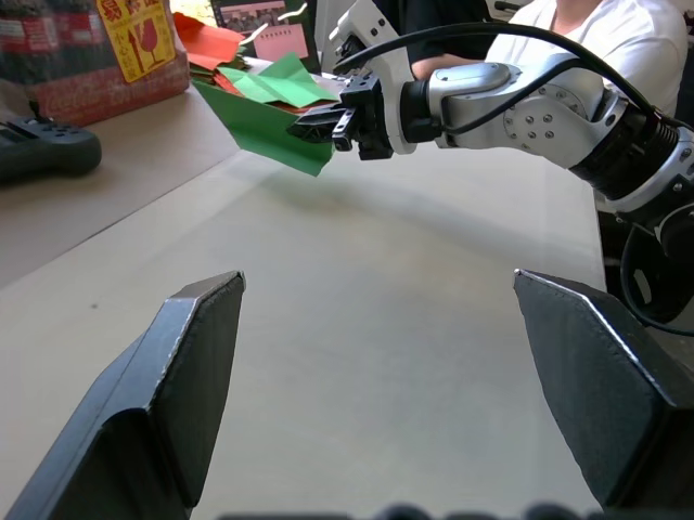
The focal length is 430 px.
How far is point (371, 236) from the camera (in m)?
0.357
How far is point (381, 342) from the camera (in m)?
0.268
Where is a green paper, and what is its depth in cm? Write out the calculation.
Position in the image: (258, 125)
Edges: (214, 111), (330, 155)
Apparent span = sqrt((330 - 214)^2 + (155 - 111)^2) = 124 px
True span ≈ 12.3 cm
Depth = focal length * true span / apparent span = 430 * 12.3 / 124 = 42.7 cm
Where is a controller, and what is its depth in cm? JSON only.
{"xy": [37, 145], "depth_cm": 36.3}
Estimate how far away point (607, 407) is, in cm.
6.8
